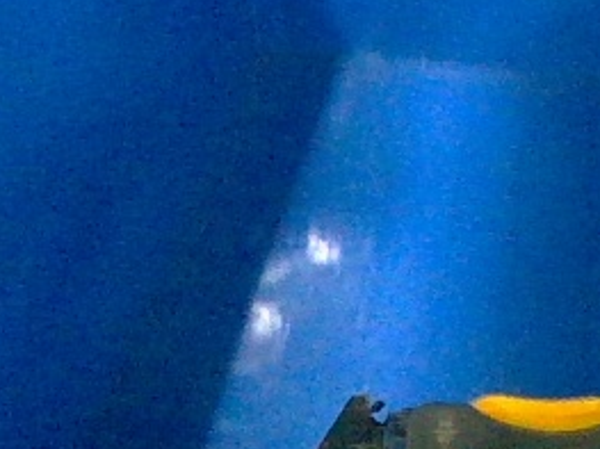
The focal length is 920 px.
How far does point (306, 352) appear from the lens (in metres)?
0.39

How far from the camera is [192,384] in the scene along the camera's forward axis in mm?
383

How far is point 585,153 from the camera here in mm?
453

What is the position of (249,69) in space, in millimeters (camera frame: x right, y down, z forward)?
(-26, -84, 506)

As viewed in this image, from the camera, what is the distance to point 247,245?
43.4 centimetres

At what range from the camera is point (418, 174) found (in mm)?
454

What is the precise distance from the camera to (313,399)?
37.2 centimetres

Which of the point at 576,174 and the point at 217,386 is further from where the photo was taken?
the point at 576,174

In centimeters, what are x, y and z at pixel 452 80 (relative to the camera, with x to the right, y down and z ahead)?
(8.5, -7.9, 49.7)

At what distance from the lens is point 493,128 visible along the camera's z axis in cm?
47.1

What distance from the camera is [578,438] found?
9.0 cm

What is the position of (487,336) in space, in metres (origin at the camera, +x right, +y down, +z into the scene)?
(0.081, 0.048, 0.385)

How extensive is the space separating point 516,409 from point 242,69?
42.0 centimetres

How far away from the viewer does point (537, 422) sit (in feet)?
0.30

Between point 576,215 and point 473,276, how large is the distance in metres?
0.06

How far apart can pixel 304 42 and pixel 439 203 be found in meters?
0.14

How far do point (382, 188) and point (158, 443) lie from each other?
16.4 centimetres

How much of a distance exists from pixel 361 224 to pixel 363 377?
87 millimetres

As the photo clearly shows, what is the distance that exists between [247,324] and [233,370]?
0.02m
